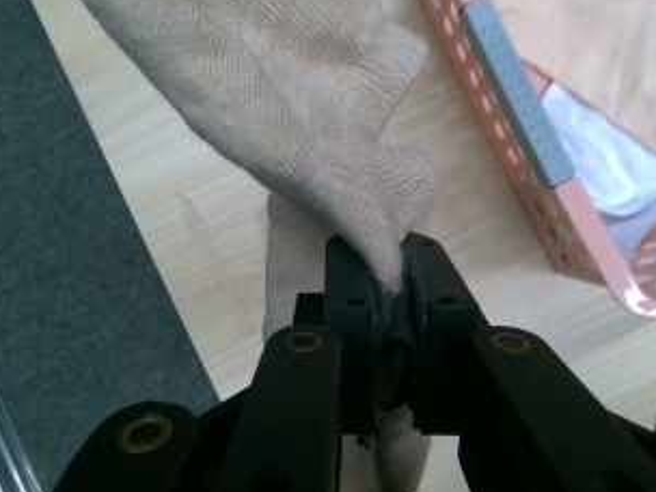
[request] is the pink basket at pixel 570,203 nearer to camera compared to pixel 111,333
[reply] Yes.
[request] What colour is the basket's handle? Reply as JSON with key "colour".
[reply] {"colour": "grey"}
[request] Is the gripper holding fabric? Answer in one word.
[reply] Yes
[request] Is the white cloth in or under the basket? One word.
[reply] In
